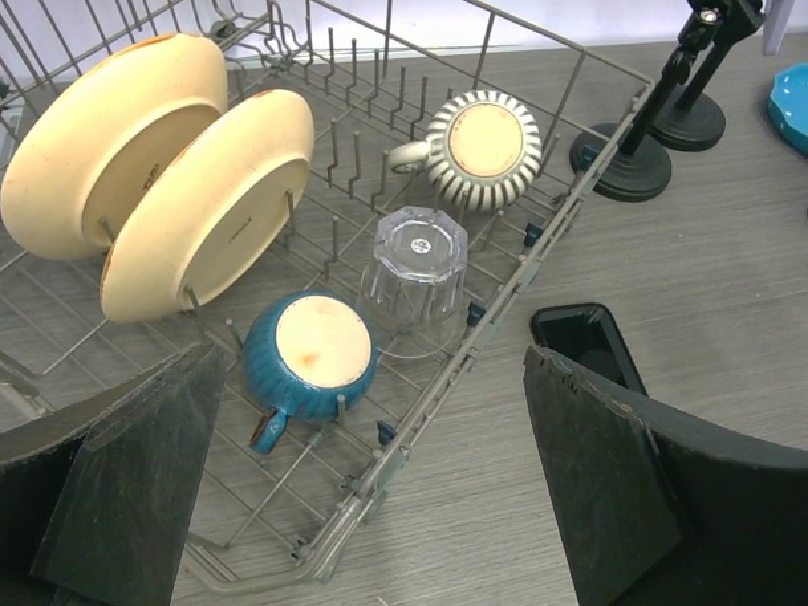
Q1. Going by the photo, to move the black phone to where the blue mug is, would you go right or left?
(A) right (B) left
A1. B

Q2. Can you tell me if the black phone is right or left of the dish rack near (275, 519) in this shot?
(A) right (B) left
A2. A

Q3. The blue mug is fixed. To meet it, should the black phone go farther from the camera or closer to the camera? Select one of those two.
(A) closer (B) farther
A3. A

